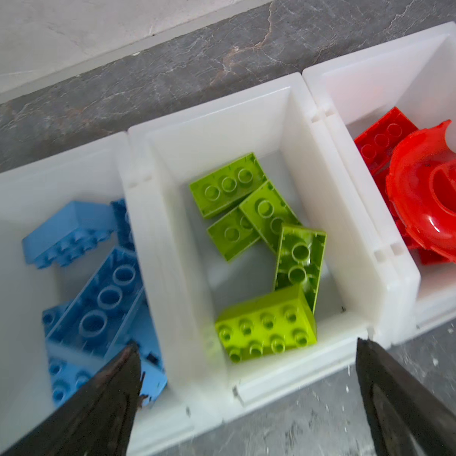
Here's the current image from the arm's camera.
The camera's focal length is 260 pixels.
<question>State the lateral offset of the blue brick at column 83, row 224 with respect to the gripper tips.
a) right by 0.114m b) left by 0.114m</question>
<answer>b</answer>
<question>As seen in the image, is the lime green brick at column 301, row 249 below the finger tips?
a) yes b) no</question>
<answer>b</answer>
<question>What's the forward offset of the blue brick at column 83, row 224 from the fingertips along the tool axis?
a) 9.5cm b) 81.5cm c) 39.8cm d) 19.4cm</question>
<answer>a</answer>
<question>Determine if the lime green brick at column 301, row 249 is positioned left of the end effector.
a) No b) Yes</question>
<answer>a</answer>
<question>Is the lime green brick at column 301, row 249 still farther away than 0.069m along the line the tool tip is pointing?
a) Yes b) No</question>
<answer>a</answer>
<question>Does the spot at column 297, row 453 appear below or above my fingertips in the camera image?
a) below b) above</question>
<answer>a</answer>
